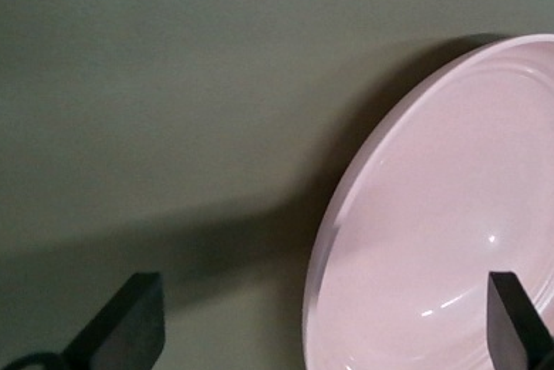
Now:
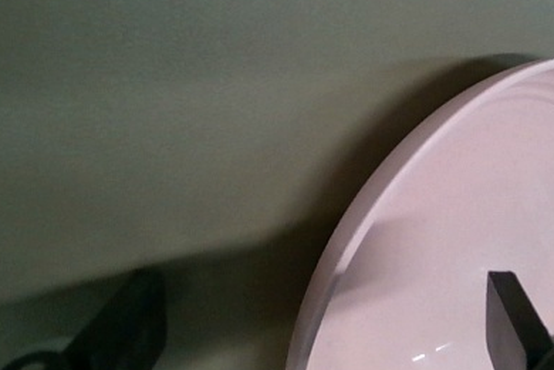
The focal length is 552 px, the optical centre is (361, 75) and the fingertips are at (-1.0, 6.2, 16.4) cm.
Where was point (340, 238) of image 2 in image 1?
[337, 199]
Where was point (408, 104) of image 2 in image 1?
[396, 80]
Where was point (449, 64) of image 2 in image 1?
[433, 44]
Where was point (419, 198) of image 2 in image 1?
[407, 161]
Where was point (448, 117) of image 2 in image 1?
[426, 88]
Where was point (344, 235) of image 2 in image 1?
[340, 197]
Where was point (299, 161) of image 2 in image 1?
[302, 135]
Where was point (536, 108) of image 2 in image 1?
[510, 79]
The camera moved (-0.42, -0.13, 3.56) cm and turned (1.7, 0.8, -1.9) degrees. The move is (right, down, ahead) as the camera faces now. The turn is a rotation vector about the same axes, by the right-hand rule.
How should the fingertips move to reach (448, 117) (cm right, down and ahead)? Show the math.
Match in image 1: (426, 88)
Lens distortion: small
Corrected for the turn = (426, 88) rotated by (-1.7, -0.8, 1.9) degrees = (418, 106)
Parallax in x = 418 - 448 = -30 px
Pixels from centre = 418 - 361 = 57 px
Depth = (focal length * move right - pixels from centre * move ahead) / parallax = (552 * (-0.42) - 57 * 3.56) / (-30) = (-231.84 - 202.92) / (-30) = -434.76 / (-30) = 14.5 cm
Right of the camera = (x - centre x) * depth / focal length = (448 - 361) * 14.5 / 552 = 2.3 cm
Down from the camera = (y - centre y) * depth / focal length = (117 - 75) * 14.5 / 552 = 1.1 cm
Offset = (right, down, depth) - fingertips = (2.3, 1.1, 14.5) - (-1.0, 6.2, 16.4) = (3.3, -5.1, -1.9) cm
Would the fingertips close on that exact spot? no
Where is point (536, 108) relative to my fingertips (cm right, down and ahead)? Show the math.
Match in image 1: (510, 79)
Lens distortion: small
Corrected for the turn = (510, 79) rotated by (-1.7, -0.8, 1.9) degrees = (501, 100)
Parallax in x = 501 - 536 = -35 px
Pixels from centre = 501 - 361 = 140 px
Depth = (focal length * move right - pixels from centre * move ahead) / parallax = (552 * (-0.42) - 140 * 3.56) / (-35) = (-231.84 - 498.4) / (-35) = -730.24 / (-35) = 20.9 cm
Right of the camera = (x - centre x) * depth / focal length = (536 - 361) * 20.9 / 552 = 6.6 cm
Down from the camera = (y - centre y) * depth / focal length = (108 - 75) * 20.9 / 552 = 1.2 cm
Offset = (right, down, depth) - fingertips = (6.6, 1.2, 20.9) - (-1.0, 6.2, 16.4) = (7.6, -5.0, 4.5) cm
Would the fingertips close on that exact spot? no
